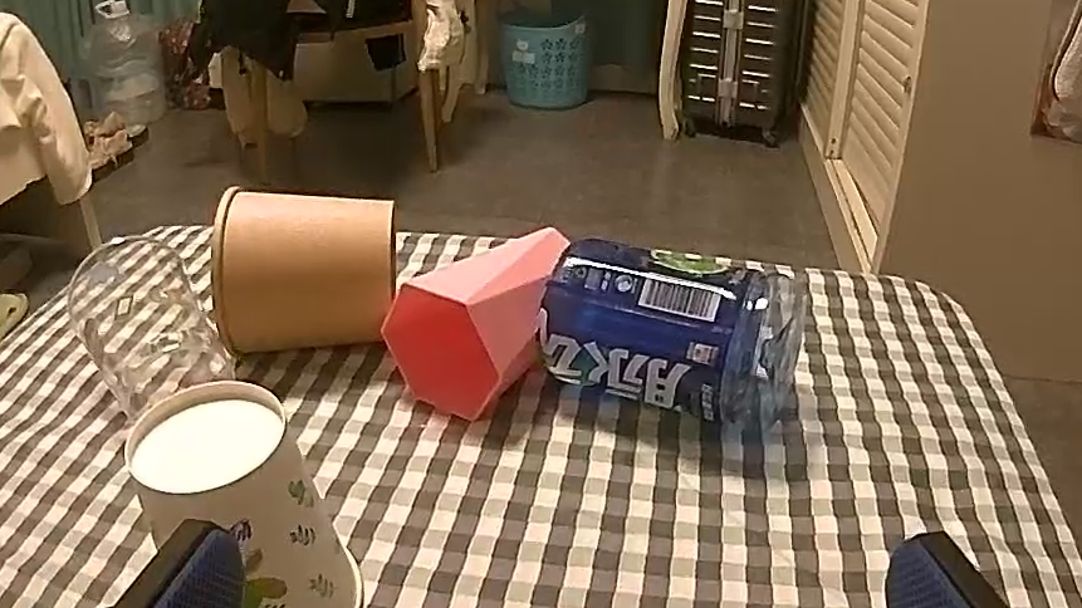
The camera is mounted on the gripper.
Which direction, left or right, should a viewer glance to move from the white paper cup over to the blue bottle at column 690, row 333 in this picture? right
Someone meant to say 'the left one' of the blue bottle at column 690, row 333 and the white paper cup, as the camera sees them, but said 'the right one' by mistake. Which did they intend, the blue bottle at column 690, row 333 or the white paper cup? the white paper cup
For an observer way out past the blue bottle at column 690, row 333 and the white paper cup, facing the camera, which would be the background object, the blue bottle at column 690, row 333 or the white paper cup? the white paper cup
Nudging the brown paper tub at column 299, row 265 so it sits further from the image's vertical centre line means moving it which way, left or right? left
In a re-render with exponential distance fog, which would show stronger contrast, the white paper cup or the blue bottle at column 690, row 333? the white paper cup
